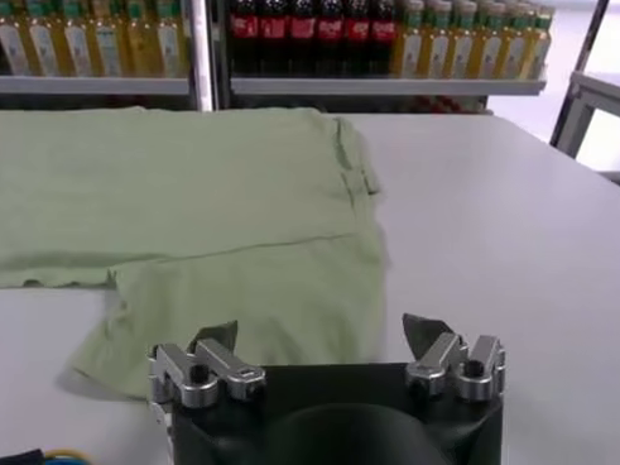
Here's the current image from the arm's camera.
For this image, determine the depth of pixel 310,292. Give it in m. Leave out the unit.
=> 0.286
Depth of pixel 0,154 minus depth of pixel 133,320? Give it in m. Leave out the unit.
=> 0.177
is pixel 113,142 closer than 1 m to the camera
Reply YES or NO.
=> YES
Give the depth of pixel 235,209 relative to the camera. Give it in m. Leave out the unit.
=> 0.370
From where this photo was taken, how far away is pixel 351,53? Give it in m. Leave out the unit.
=> 1.092
Pixel 289,287 — depth? Give it in m. Leave out the unit.
=> 0.290
